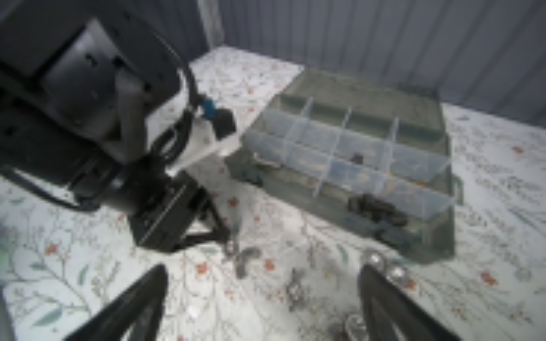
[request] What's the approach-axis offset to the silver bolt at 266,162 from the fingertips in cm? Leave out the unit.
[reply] 23.6
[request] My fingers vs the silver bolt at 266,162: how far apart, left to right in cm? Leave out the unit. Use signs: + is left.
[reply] -0.9
